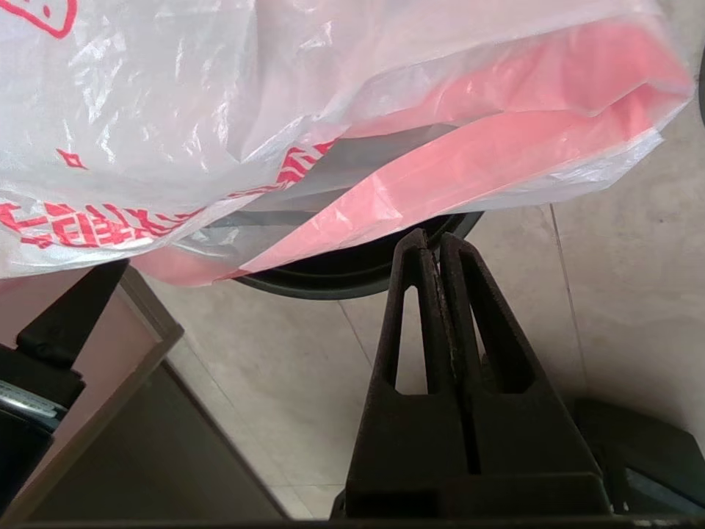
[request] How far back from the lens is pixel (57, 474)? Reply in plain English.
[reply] 63.0 centimetres from the camera.
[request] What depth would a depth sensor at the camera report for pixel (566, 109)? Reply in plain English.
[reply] That's 14.4 centimetres.
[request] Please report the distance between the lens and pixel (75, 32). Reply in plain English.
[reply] It's about 15.2 centimetres away.
